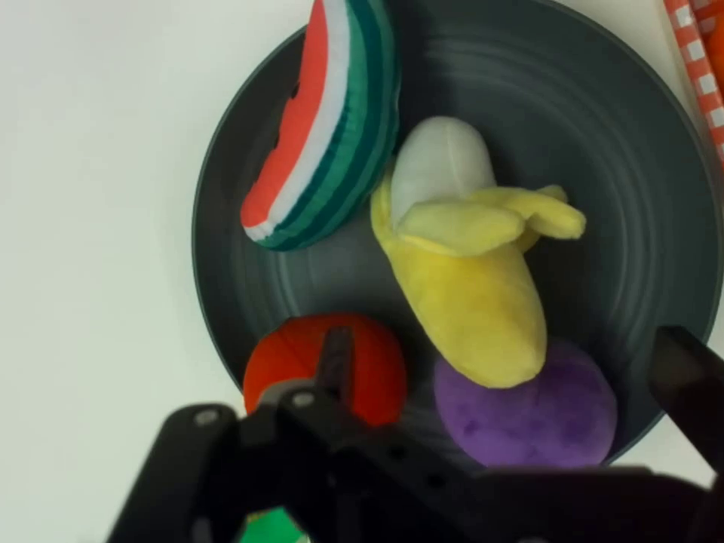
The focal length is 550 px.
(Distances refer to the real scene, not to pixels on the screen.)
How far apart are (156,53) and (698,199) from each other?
0.960 feet

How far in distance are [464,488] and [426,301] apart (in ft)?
0.46

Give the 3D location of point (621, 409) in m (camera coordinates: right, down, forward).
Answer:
(0.126, 0.067, 0.262)

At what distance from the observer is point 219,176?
287mm

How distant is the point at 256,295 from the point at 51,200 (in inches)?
6.15

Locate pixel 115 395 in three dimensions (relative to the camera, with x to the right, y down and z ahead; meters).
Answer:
(-0.168, 0.085, 0.388)

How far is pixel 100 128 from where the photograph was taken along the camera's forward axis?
344 millimetres

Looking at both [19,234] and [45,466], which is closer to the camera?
[19,234]

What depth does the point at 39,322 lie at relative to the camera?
390 mm

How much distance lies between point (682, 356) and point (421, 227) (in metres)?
0.10

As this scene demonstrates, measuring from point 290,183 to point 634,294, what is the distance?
16.9cm

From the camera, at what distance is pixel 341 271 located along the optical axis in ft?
1.02

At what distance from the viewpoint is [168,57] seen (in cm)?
32.2

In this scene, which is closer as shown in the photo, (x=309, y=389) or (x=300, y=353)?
(x=309, y=389)

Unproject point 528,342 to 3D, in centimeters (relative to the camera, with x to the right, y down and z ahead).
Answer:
(6.3, 2.7, 20.6)

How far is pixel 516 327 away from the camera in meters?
0.21

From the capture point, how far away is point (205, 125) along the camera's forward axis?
12.81 inches

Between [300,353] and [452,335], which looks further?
[300,353]

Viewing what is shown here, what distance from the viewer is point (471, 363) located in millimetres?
211

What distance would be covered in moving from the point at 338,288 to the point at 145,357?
5.93 inches

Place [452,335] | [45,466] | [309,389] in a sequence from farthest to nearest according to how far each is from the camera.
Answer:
[45,466], [452,335], [309,389]

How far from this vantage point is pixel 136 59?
327mm

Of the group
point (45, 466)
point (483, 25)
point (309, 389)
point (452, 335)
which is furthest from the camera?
point (45, 466)
